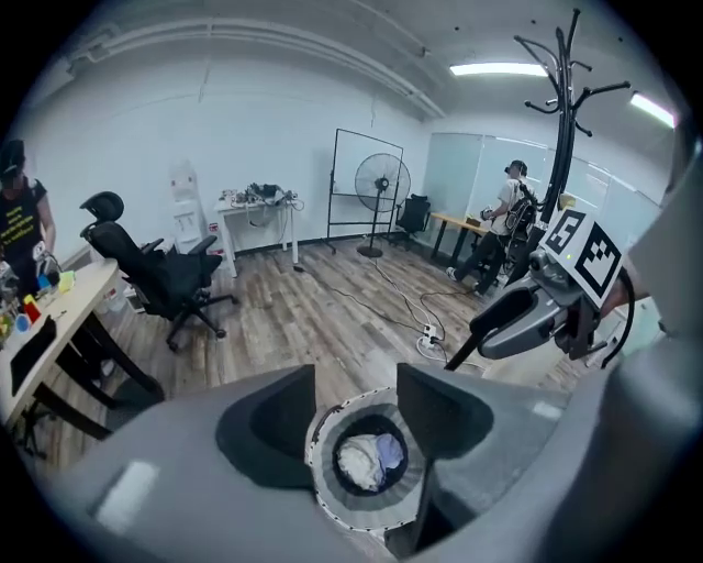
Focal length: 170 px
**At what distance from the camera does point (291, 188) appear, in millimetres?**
Roughly 1981 millimetres.

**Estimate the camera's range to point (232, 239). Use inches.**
Roughly 73.1 inches.

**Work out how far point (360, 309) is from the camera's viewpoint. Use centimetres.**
Roughly 138.7 centimetres.

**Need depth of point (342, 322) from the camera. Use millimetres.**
Roughly 1240 millimetres.

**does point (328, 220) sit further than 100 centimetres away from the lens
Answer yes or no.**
Yes.

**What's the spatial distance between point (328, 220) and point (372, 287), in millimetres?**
Roughly 1238 millimetres.

